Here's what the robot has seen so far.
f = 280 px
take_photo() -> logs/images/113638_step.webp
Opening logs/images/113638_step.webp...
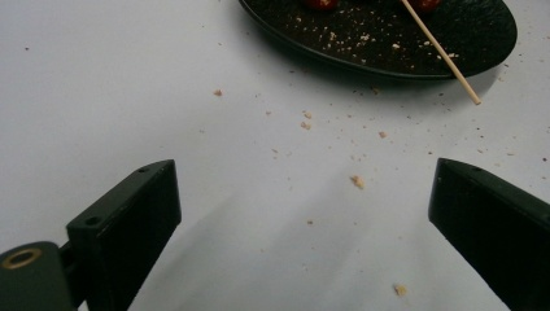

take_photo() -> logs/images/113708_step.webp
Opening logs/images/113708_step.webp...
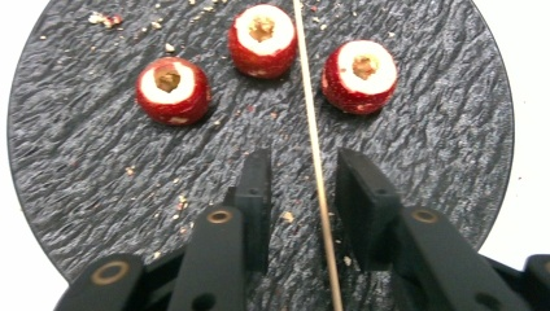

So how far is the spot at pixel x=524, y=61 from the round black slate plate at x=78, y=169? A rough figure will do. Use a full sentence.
The 3D distance between the spot at pixel x=524, y=61 and the round black slate plate at x=78, y=169 comes to 22 cm.

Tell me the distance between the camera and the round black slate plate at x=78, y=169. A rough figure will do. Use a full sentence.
In camera coordinates, the round black slate plate at x=78, y=169 has a depth of 11 cm.

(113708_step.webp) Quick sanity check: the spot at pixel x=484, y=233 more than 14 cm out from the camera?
Nope.

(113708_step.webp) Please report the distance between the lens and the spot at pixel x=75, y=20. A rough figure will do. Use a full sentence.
Measured from the camera, the spot at pixel x=75, y=20 is 13 cm away.

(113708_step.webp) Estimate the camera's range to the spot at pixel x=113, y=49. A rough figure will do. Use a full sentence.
Along the camera's viewing axis, the spot at pixel x=113, y=49 is 13 cm out.

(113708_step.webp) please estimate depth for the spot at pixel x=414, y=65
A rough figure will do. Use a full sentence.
The distance between the lens and the spot at pixel x=414, y=65 is 13 cm.

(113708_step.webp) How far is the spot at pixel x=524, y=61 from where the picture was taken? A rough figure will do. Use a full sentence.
The camera is separated from the spot at pixel x=524, y=61 by 15 cm.

